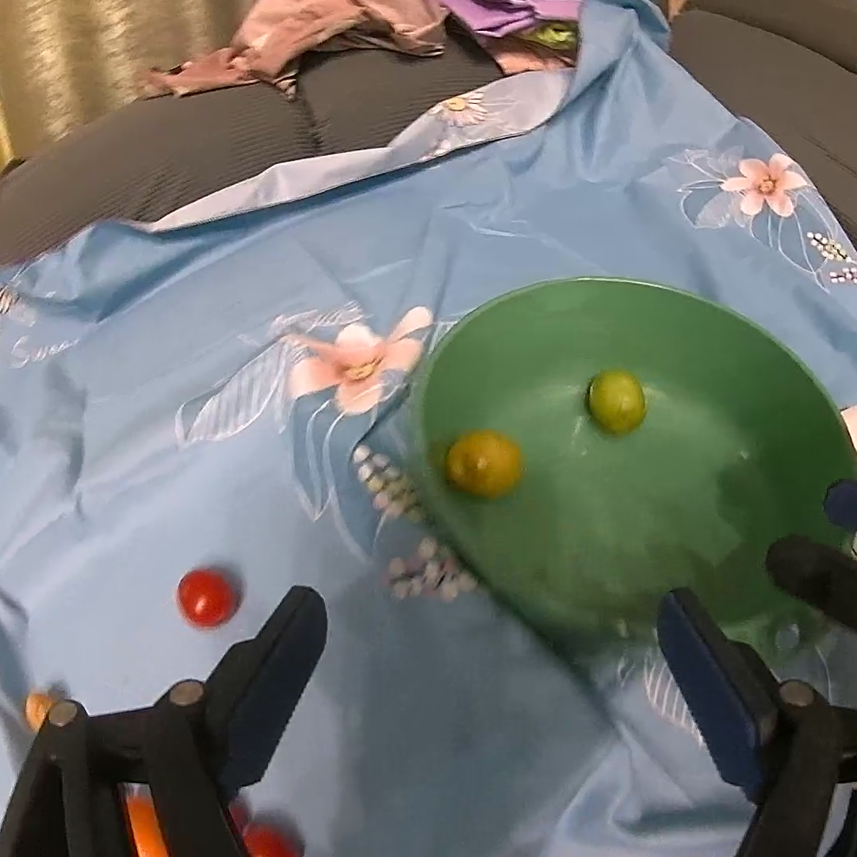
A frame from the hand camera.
If the green bowl @ (x=740, y=445) must end up exactly halfway across the photo, which way does it travel, right or left?
Answer: left
If a robot planned a grasp for the green bowl @ (x=740, y=445) assuming it was the size of the green fruit @ (x=617, y=399), would it underestimate or overestimate the object's width?
Answer: underestimate
In a largest-first ranking, would it be wrong to place the green fruit @ (x=617, y=399) behind the green bowl @ (x=740, y=445)?
Answer: no
If the camera panned right, would the blue flowered cloth @ (x=110, y=416)'s distance from the centre of the view grow?
Answer: yes
